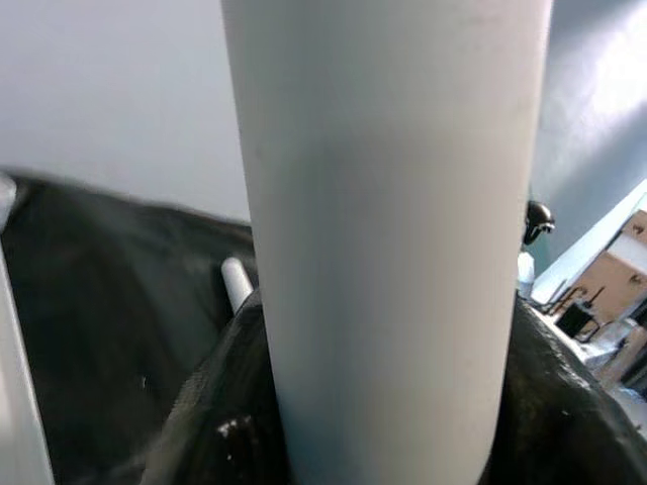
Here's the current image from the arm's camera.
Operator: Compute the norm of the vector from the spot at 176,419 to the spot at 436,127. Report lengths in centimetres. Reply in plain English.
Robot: Measured in 3D, the distance from the spot at 176,419 to the spot at 436,127 is 5.2 centimetres.
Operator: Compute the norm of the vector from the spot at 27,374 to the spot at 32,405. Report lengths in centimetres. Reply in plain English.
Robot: Measured in 3D, the distance from the spot at 27,374 to the spot at 32,405 is 2.4 centimetres.
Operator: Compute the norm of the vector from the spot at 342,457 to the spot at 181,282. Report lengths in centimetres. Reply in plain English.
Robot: Measured in 3D, the distance from the spot at 342,457 to the spot at 181,282 is 40.5 centimetres.
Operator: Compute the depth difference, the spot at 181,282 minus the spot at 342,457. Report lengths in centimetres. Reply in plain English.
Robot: Relative to the spot at 342,457, the spot at 181,282 is further back by 37.2 centimetres.
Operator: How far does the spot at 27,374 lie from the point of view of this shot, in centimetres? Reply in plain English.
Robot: In this image, the depth of the spot at 27,374 is roughly 26.1 centimetres.
